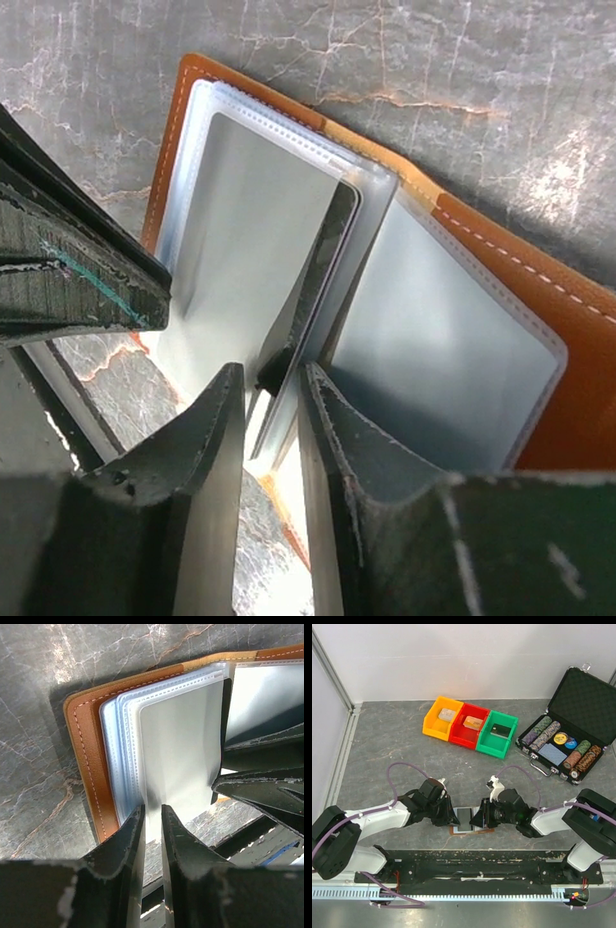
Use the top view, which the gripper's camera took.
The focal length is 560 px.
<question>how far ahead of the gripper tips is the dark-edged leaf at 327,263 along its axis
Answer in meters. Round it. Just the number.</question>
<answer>0.01</answer>
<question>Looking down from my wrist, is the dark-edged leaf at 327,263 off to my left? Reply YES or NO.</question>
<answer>NO.</answer>
